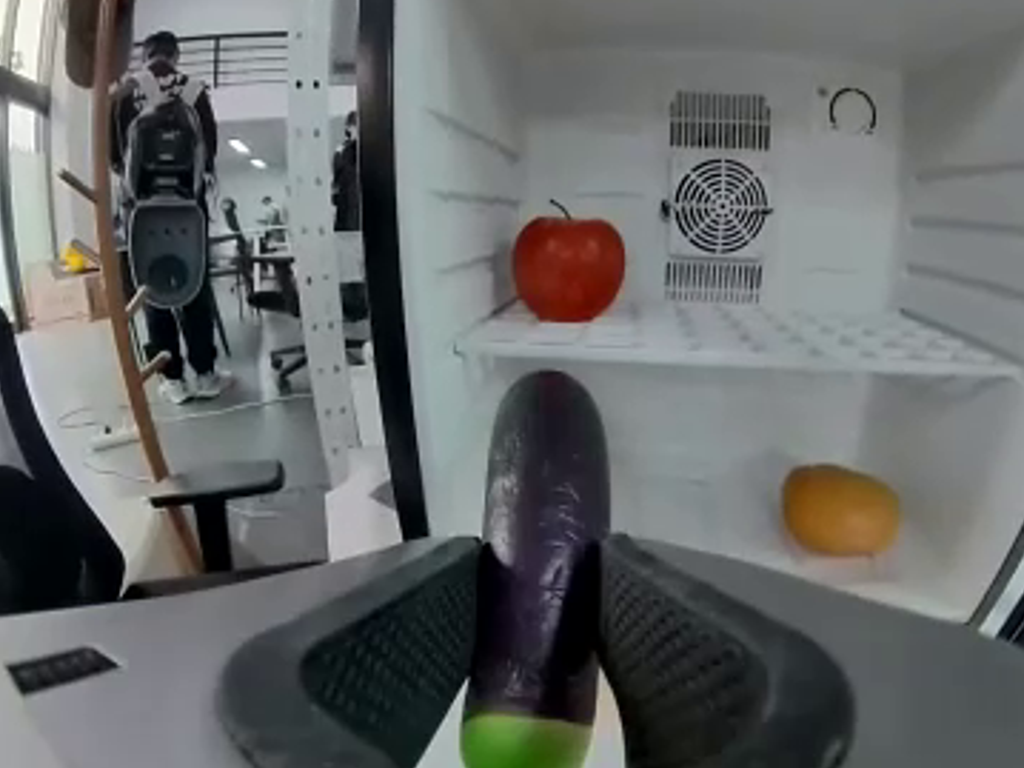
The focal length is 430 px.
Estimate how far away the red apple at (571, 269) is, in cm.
28.4
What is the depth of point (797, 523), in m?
0.284
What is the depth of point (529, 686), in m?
0.089
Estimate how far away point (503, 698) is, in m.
0.087
